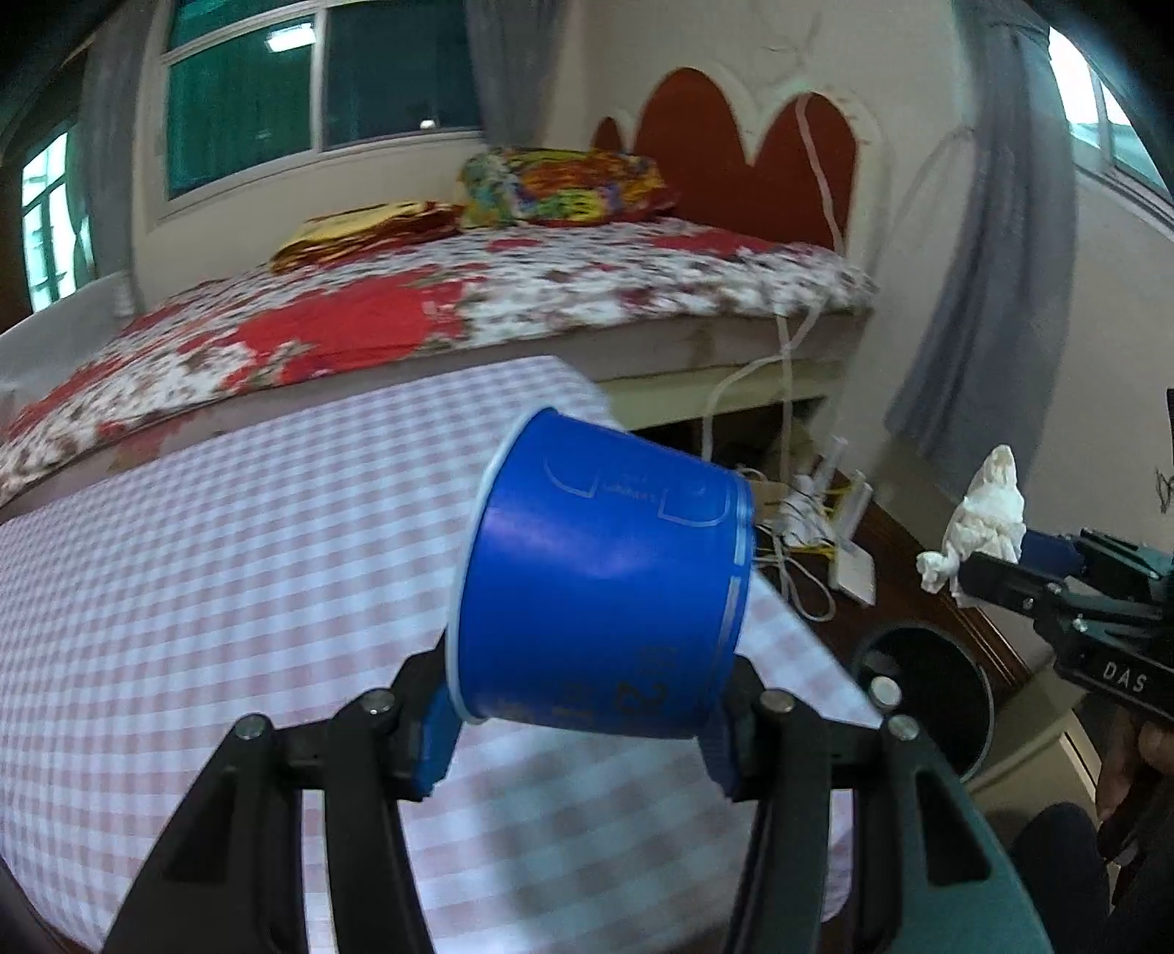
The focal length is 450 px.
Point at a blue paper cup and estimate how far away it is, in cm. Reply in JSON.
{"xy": [602, 588], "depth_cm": 8.0}
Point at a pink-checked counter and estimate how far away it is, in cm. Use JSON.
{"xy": [221, 551], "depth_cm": 27.4}
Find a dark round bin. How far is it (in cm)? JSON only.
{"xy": [929, 698], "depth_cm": 44.7}
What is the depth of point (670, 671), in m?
0.081
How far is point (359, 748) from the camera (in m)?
0.064
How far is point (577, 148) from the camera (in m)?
1.657
